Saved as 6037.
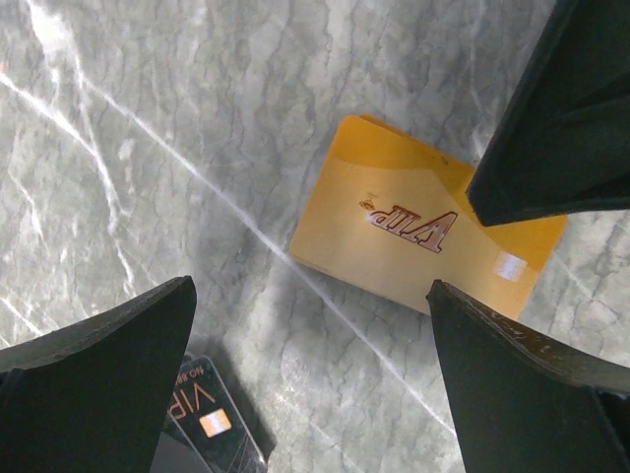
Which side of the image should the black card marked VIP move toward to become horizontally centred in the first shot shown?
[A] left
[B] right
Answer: [B]
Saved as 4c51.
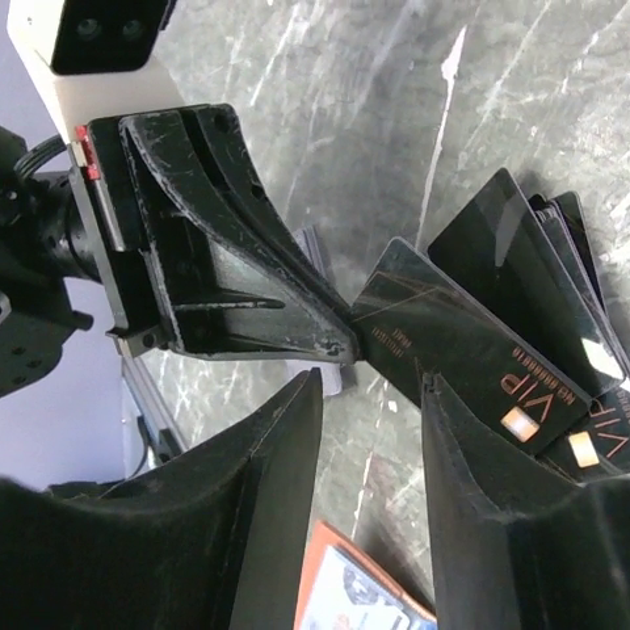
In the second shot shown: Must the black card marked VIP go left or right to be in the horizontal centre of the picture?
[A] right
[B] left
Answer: [B]
